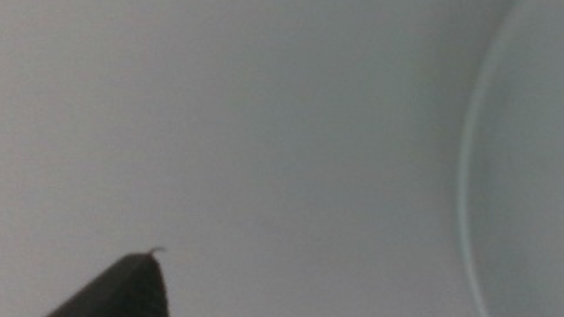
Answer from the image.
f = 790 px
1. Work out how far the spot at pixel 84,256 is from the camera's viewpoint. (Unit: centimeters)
About 24.8 cm
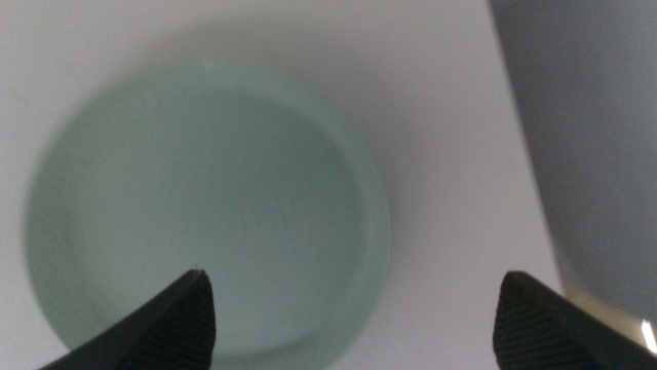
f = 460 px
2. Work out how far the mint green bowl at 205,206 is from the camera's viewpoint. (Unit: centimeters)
About 25.6 cm
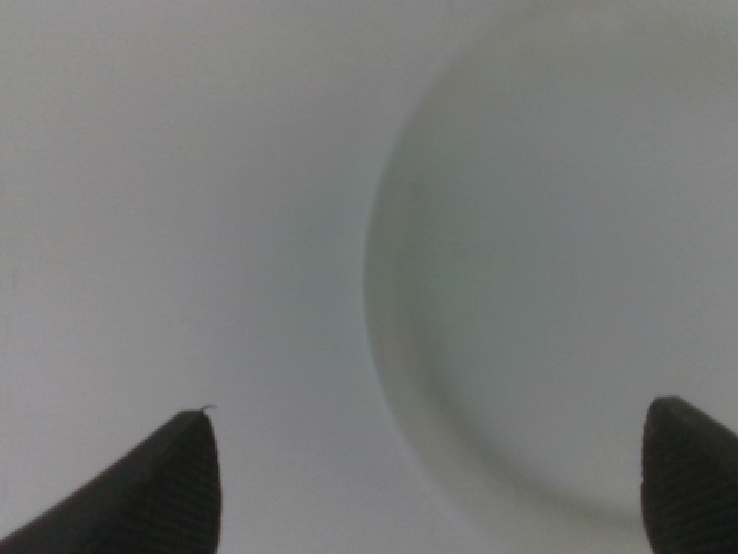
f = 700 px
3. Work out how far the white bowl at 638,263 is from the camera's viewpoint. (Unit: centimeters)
About 22.4 cm
